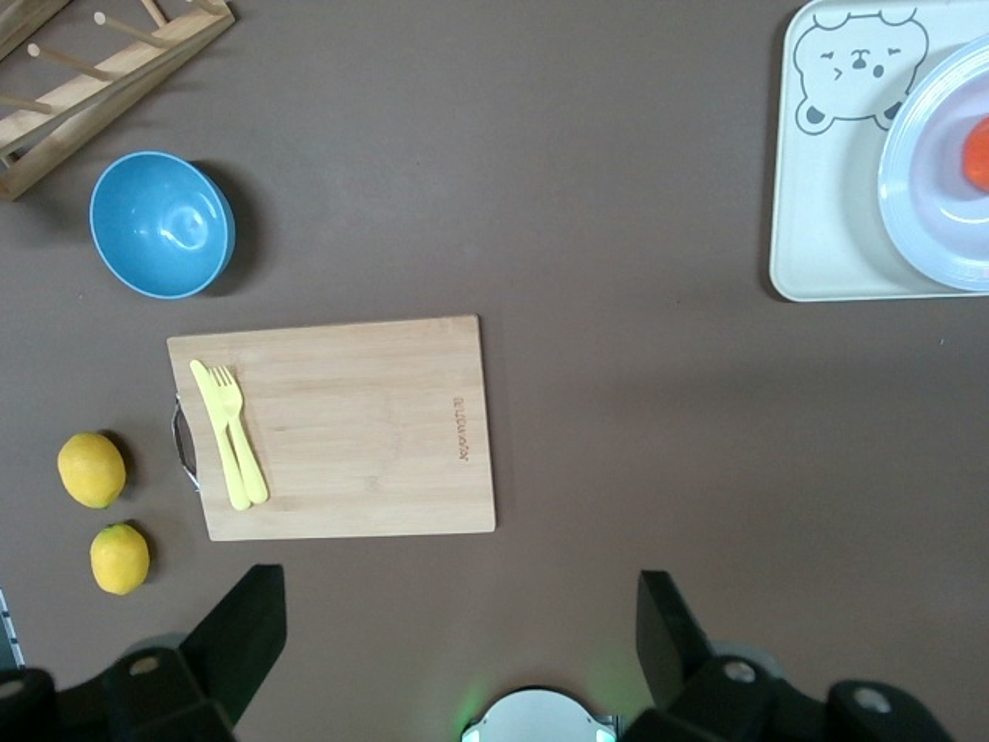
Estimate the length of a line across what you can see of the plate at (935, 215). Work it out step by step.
Real size ≈ 18.5 cm
Edges: (933, 71), (933, 279)
Size in the image = 279 - 71 = 208 px
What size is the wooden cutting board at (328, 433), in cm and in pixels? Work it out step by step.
Real size ≈ 32.4 cm
Edges: (194, 443), (485, 423)
Size in the image = √((485 - 194)² + (443 - 423)²) = 292 px
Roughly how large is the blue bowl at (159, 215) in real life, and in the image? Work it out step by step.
Real size ≈ 13.0 cm
Edges: (112, 272), (206, 178)
Size in the image = √((206 - 112)² + (272 - 178)²) = 133 px
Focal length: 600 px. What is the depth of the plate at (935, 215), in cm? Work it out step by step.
Distance from the camera = focal length × real size / size in the image = 600 × 18.5 / 208 = 53.4 cm
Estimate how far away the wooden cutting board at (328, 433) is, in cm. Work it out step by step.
Distance from the camera = focal length × real size / size in the image = 600 × 32.4 / 292 = 66.6 cm
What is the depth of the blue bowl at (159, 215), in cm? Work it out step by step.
Distance from the camera = focal length × real size / size in the image = 600 × 13.0 / 133 = 58.6 cm
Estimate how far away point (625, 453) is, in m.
0.641
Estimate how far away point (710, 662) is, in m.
0.113
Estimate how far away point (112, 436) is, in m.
0.675
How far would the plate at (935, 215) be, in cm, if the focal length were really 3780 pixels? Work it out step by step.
Distance from the camera = focal length × real size / size in the image = 3780 × 18.5 / 208 = 336.2 cm
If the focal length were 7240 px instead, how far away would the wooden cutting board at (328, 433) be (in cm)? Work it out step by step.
Distance from the camera = focal length × real size / size in the image = 7240 × 32.4 / 292 = 803.3 cm
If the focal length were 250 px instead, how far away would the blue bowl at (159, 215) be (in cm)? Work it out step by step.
Distance from the camera = focal length × real size / size in the image = 250 × 13.0 / 133 = 24.4 cm
